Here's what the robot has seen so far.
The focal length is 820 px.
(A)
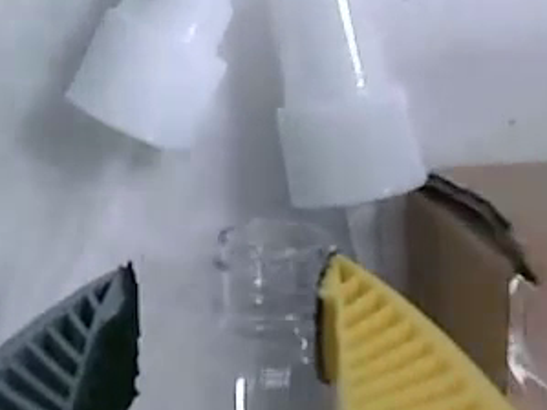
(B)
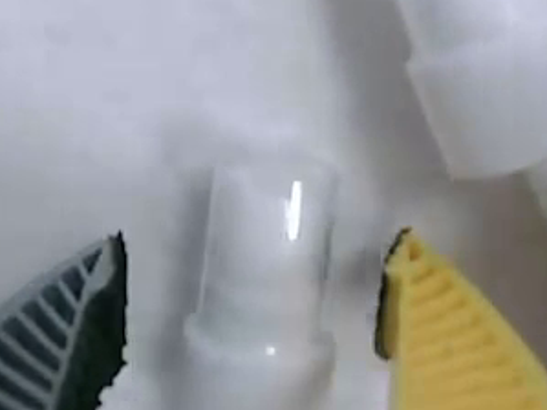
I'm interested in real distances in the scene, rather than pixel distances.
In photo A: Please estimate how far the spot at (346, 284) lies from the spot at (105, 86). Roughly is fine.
It comes to 0.06 m.
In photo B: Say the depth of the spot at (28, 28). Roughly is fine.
That's 0.14 m.
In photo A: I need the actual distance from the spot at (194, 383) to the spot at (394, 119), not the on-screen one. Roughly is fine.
Somewhere around 0.07 m.
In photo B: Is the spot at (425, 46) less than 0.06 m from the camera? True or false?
false
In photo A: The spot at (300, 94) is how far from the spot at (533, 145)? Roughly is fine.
About 0.05 m apart.
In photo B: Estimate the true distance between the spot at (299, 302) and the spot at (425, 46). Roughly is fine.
roughly 0.05 m
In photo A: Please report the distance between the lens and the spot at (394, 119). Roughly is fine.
Roughly 0.15 m from the viewpoint.
